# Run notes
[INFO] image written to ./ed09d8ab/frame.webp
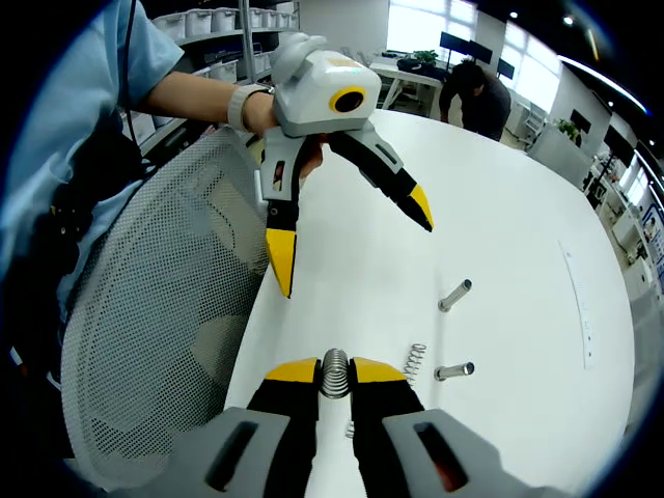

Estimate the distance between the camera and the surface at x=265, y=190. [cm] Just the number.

14.8

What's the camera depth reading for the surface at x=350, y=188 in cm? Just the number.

34.8

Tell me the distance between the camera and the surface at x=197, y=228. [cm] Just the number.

22.5

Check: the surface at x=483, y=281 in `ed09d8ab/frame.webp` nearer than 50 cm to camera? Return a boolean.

true

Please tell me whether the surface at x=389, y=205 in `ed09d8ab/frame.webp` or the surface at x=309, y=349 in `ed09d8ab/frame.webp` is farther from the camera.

surface at x=389, y=205 in `ed09d8ab/frame.webp`

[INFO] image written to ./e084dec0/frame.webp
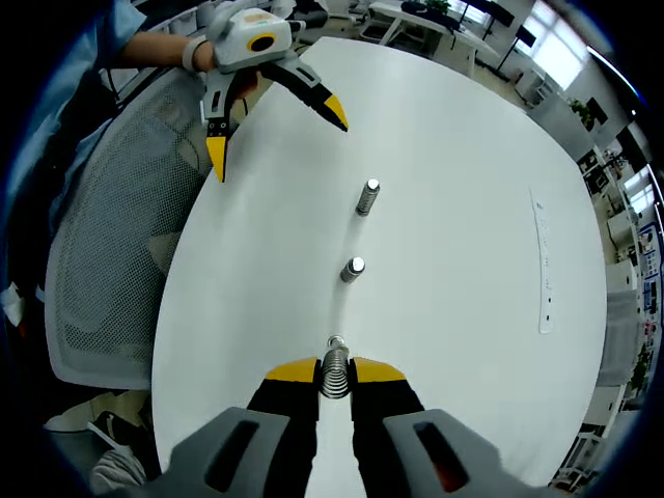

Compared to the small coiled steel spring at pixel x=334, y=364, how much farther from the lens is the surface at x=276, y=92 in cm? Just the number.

21.6

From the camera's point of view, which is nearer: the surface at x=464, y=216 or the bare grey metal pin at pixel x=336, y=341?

bare grey metal pin at pixel x=336, y=341

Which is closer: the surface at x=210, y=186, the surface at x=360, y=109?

surface at x=210, y=186

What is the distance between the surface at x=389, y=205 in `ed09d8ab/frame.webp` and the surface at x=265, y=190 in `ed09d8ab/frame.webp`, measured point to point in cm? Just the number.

22.6

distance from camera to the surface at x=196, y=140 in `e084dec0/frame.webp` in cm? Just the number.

26.0

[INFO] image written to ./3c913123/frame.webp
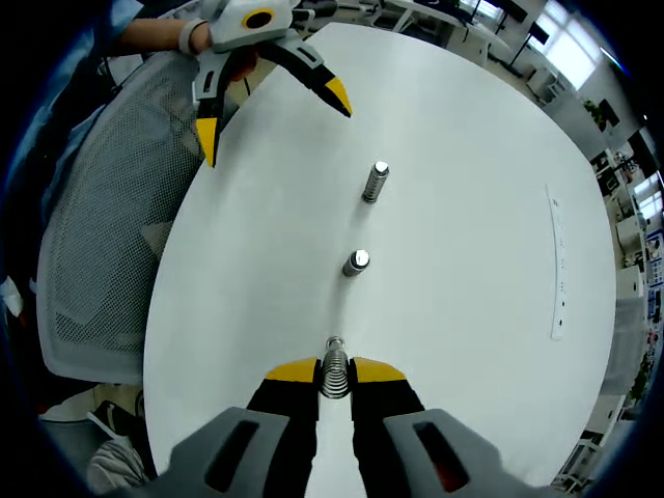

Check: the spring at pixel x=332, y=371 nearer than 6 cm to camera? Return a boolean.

false

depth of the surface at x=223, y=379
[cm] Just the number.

18.2

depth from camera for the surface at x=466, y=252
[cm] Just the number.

22.5

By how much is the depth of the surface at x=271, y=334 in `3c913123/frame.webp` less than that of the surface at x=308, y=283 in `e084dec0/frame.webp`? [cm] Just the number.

3.8

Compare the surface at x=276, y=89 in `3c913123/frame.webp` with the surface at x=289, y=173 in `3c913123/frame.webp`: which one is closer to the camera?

surface at x=289, y=173 in `3c913123/frame.webp`

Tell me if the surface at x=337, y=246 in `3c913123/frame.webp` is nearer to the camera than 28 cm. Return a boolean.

true

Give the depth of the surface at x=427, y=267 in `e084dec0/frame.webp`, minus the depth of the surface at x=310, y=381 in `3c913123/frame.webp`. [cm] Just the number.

17.1

